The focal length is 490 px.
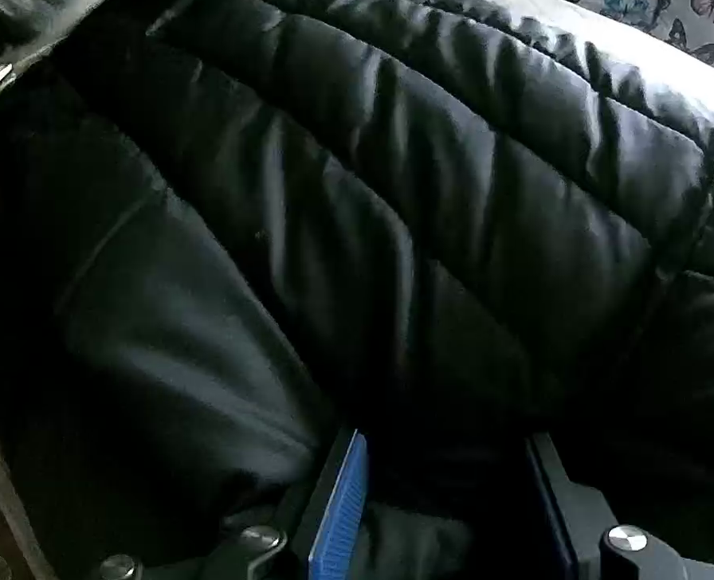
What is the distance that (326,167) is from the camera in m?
0.13

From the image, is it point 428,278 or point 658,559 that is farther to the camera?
point 428,278

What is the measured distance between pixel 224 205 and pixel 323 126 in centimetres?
3.6

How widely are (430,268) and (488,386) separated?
0.110 ft

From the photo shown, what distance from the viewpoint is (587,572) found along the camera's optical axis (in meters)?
0.06

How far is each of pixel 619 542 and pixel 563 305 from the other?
65 millimetres

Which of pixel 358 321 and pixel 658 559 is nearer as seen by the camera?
pixel 658 559

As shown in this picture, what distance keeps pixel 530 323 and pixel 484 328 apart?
0.01 metres

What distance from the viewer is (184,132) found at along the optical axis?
0.15 m

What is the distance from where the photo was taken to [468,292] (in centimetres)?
12.2

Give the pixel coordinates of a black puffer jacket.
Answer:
[437,166]

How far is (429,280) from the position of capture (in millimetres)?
124

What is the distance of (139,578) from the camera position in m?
0.07

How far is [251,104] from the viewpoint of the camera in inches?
5.67

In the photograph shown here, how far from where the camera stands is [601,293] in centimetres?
11.6

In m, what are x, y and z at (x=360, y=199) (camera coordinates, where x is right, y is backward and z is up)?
(0.001, -0.131, 0.024)

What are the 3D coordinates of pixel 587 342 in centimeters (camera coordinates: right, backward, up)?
(5.9, -11.6, -1.4)
